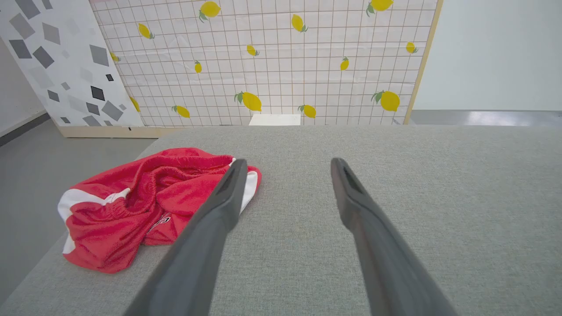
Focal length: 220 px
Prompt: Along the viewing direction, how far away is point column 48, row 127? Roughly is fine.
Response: Approximately 1.30 m.

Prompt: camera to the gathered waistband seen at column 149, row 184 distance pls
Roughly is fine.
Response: Approximately 0.26 m.

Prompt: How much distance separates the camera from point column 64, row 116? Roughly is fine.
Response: Approximately 1.07 m.

